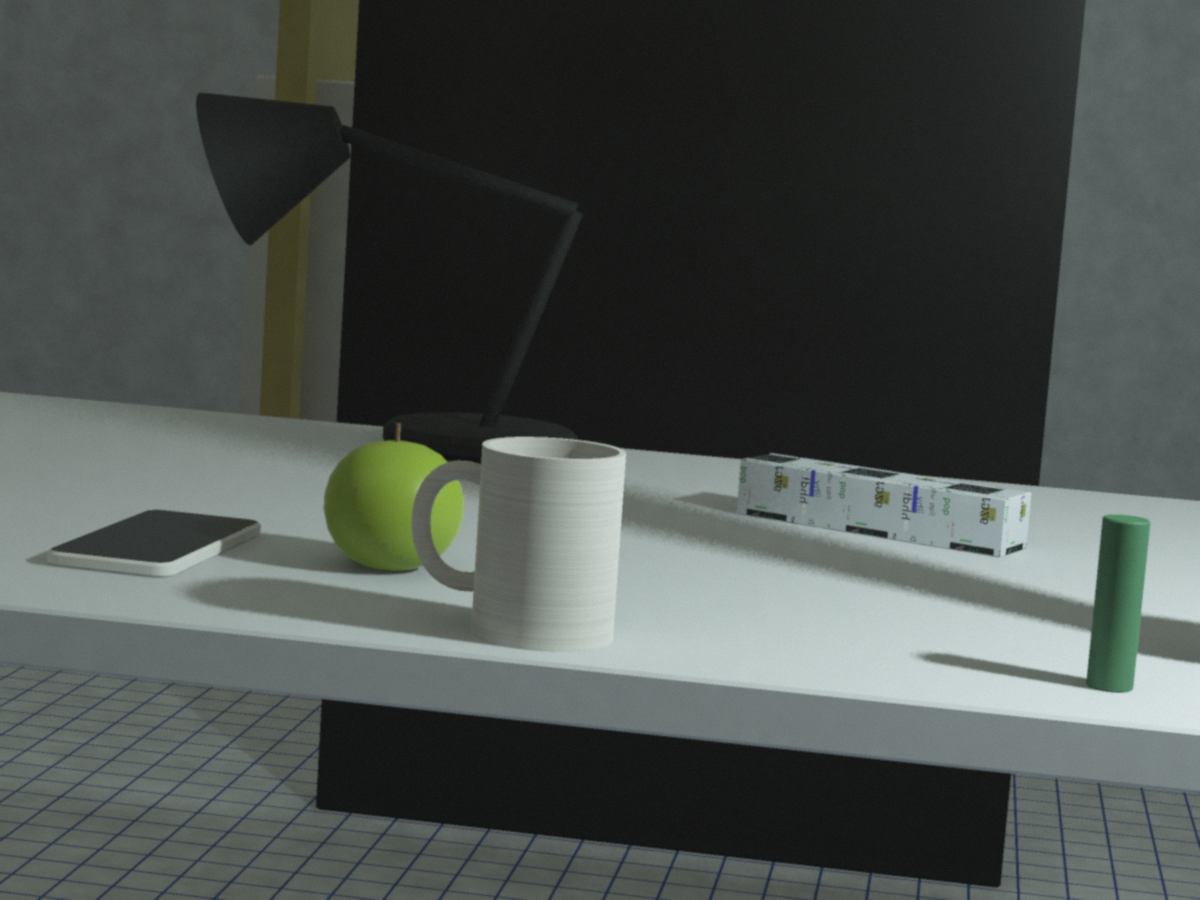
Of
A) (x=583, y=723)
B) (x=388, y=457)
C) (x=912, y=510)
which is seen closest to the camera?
(x=583, y=723)

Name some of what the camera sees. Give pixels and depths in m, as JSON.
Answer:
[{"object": "cylinder", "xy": [1118, 603], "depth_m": 1.164}, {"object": "box", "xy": [885, 504], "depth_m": 1.551}]

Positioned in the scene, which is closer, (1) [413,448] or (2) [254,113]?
(1) [413,448]

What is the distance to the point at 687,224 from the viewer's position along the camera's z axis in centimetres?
277.1

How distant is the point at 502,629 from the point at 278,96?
7.653 feet

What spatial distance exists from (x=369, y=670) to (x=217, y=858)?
1636 mm

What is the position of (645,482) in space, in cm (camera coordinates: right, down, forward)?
(3.2, 2.3, 171.5)

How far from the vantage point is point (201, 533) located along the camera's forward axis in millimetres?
1369

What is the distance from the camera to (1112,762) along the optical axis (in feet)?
3.66

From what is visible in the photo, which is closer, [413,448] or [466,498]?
[413,448]

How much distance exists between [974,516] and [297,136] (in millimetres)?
578

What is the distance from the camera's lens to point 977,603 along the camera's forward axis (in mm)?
1366

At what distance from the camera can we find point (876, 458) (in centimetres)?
277.2

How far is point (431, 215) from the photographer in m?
2.82

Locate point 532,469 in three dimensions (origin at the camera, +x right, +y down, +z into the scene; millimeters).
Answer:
(-32, 9, 1163)

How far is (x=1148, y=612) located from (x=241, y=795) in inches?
70.87

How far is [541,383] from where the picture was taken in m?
2.82

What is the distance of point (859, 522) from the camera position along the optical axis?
1.56m
